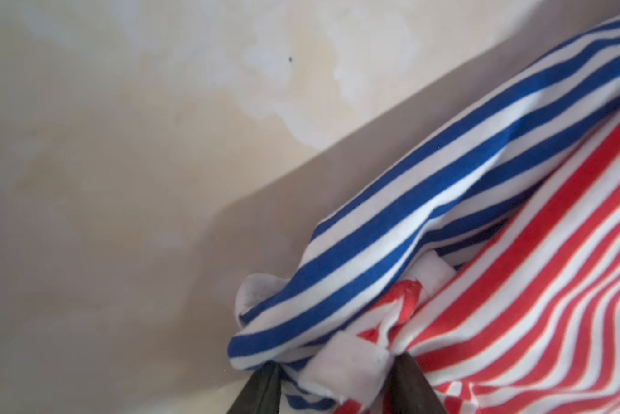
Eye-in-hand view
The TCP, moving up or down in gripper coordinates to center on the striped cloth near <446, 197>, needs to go 5 cm up.
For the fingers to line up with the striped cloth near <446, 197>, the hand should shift 3 cm to the right.
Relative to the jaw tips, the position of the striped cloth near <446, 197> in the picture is higher.
